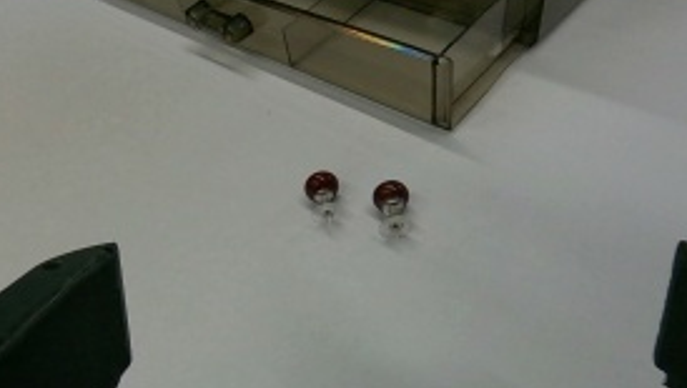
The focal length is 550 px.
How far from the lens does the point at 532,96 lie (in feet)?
0.683

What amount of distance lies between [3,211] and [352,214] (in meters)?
0.128

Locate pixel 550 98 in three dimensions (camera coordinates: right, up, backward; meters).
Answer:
(0.077, 0.035, -0.206)

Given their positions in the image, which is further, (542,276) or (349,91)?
(349,91)

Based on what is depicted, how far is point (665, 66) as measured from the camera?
212 mm

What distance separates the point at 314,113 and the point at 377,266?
0.078 metres

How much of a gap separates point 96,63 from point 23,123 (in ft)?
0.152

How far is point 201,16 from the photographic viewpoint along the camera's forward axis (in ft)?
0.801

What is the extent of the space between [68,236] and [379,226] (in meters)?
0.106

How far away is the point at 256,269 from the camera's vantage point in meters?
0.166

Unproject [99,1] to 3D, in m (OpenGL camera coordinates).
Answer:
(-0.136, 0.107, -0.306)

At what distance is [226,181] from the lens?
0.637 feet

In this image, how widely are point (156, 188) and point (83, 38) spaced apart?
130mm

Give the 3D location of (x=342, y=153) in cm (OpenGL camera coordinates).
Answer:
(0.0, 1.4, -19.7)

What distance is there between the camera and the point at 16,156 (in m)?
0.218

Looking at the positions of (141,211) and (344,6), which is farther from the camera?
(344,6)

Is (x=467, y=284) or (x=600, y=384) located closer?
(x=600, y=384)

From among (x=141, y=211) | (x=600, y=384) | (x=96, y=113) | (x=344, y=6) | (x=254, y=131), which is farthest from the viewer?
(x=344, y=6)

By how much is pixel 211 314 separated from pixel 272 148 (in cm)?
7.1

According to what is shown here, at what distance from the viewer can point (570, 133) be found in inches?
7.55

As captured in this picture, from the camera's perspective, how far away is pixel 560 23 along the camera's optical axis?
23.9 centimetres

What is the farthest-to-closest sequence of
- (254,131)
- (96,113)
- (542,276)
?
(96,113)
(254,131)
(542,276)

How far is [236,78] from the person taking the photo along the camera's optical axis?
0.781ft
